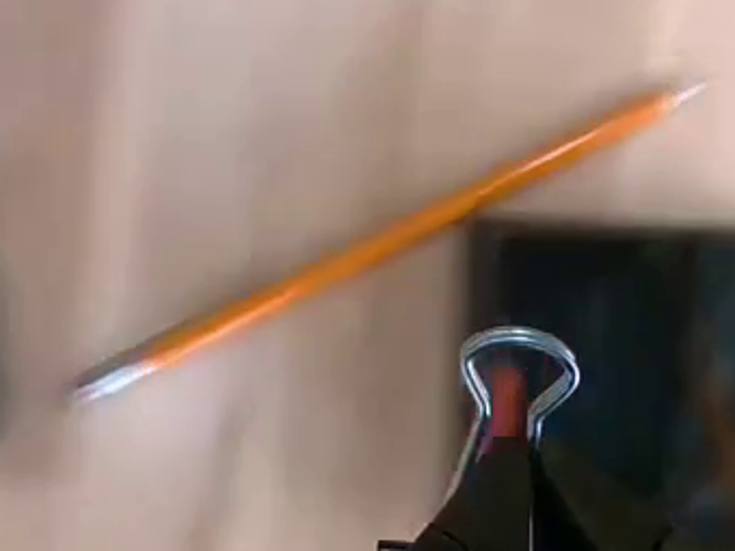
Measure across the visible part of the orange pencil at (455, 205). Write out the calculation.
Actual span ≈ 18.1 cm
Opposite edges: (79, 394), (694, 87)
Span in pixels = sqrt((694 - 79)^2 + (394 - 87)^2) = 687 px
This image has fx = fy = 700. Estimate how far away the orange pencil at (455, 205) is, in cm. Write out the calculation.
Depth = focal length * actual span / span in pixels = 700 * 18.1 / 687 = 18.4 cm
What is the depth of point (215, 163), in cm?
17.0
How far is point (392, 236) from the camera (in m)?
0.18
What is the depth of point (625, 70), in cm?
18.8
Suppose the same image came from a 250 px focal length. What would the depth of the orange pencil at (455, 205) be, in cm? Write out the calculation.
Depth = focal length * actual span / span in pixels = 250 * 18.1 / 687 = 6.6 cm
